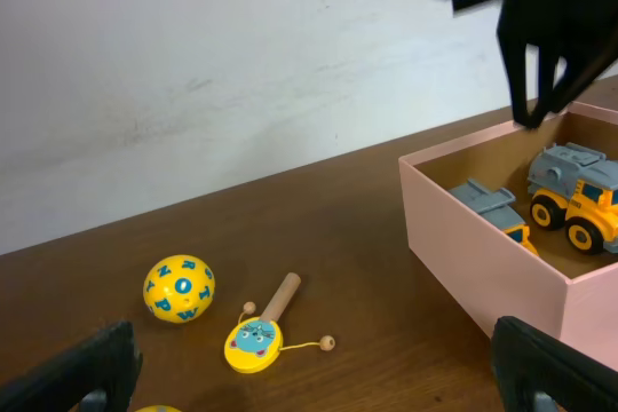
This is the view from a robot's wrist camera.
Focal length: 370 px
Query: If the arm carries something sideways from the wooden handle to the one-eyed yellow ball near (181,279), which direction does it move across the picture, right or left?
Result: left
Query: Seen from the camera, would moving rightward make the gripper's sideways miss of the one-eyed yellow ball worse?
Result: yes
